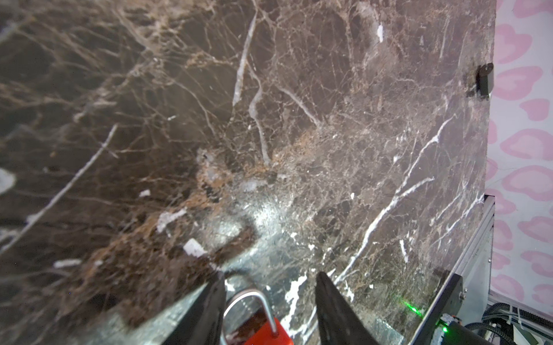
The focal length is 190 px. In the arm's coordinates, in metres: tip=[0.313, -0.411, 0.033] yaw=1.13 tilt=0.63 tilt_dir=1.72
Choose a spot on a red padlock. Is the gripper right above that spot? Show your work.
Red padlock: at (268, 331)
Where the gripper would land: (247, 260)
Error right in the image ≈ 0.011 m
Error up in the image ≈ -0.045 m
Image right, in the arm's axes = (cos(yaw), sin(yaw)) = (cos(1.13), sin(1.13)) = (0.427, 0.904)
Image up, in the arm's axes = (-sin(yaw), cos(yaw)) = (-0.904, 0.427)
Move = error right × image right + error up × image up = 0.011 × (0.427, 0.904) + (-0.045) × (-0.904, 0.427) = (0.045, -0.009) m
Goal = tip + move = (0.313, -0.411) + (0.045, -0.009) = (0.358, -0.420) m
Distance to move = √(0.045² + (-0.009)²) = 0.046 m
Lined up (within 0.02 m)? 0.046 ≥ 0.02, so no
